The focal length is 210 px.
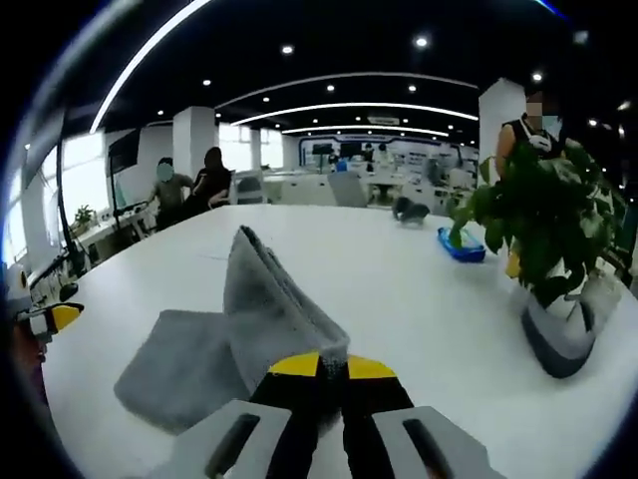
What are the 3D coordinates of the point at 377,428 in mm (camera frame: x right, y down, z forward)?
(15, 53, 47)

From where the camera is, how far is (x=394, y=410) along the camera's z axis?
56 mm

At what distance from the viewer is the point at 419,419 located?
0.160 feet

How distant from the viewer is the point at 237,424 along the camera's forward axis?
0.149ft

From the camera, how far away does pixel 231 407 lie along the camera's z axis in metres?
0.053

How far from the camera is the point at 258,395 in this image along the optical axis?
6.4 centimetres

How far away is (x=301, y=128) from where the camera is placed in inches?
197.01

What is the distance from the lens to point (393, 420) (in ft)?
0.164

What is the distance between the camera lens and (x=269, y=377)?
7.9 centimetres

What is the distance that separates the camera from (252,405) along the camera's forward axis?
0.185 feet
